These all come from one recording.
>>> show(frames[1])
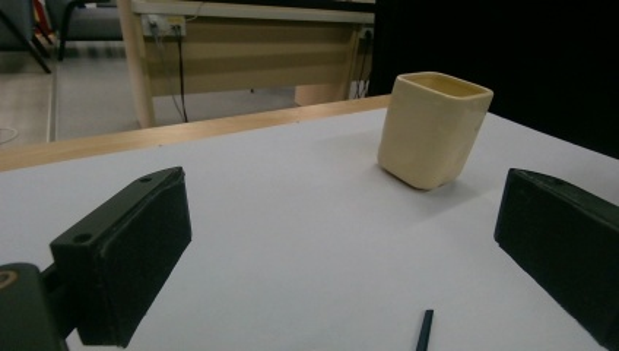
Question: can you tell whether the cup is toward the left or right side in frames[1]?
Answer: right

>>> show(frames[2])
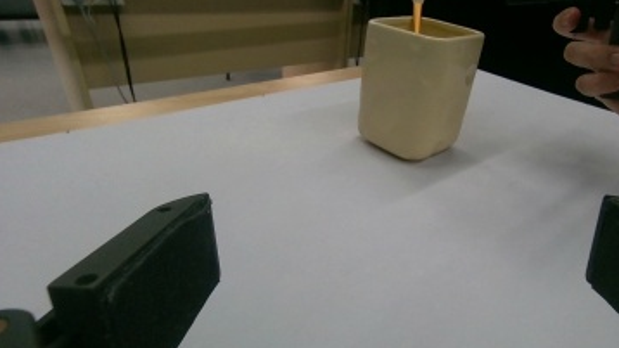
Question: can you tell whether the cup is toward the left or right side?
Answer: right

